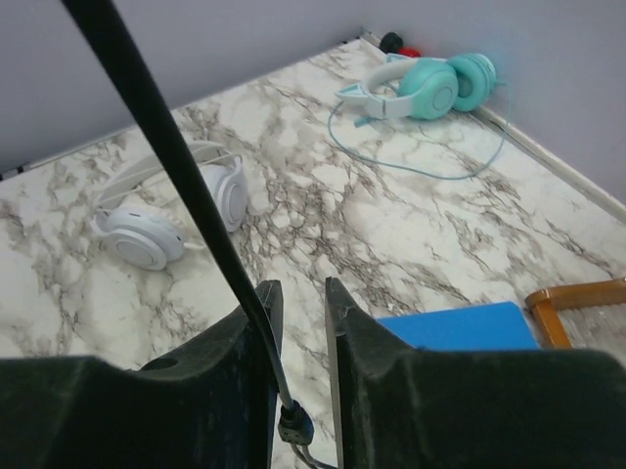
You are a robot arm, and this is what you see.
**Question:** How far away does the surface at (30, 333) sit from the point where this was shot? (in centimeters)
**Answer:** 41.5 cm.

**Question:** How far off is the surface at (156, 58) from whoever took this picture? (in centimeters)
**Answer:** 60.2 cm.

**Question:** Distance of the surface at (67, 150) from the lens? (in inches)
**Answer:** 24.4 in.

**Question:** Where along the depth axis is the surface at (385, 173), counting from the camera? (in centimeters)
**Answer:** 52.7 cm.

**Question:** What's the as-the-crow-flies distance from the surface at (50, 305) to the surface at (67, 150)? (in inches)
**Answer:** 12.1 in.

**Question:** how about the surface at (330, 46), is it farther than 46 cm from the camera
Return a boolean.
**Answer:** True

